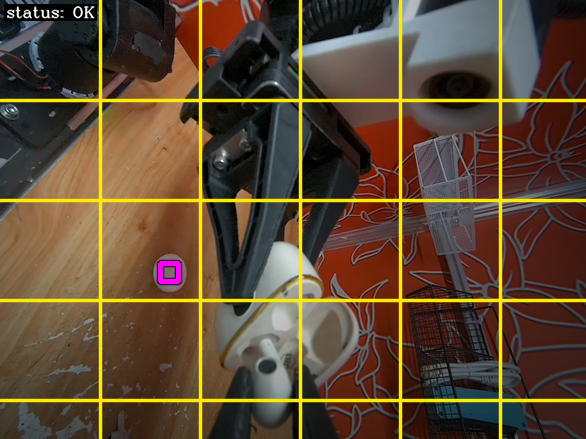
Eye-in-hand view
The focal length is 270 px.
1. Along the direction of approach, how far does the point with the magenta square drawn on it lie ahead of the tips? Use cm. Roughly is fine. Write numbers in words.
Twenty-four centimetres.
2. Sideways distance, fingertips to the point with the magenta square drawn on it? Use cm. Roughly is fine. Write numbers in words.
Left: fourteen centimetres.
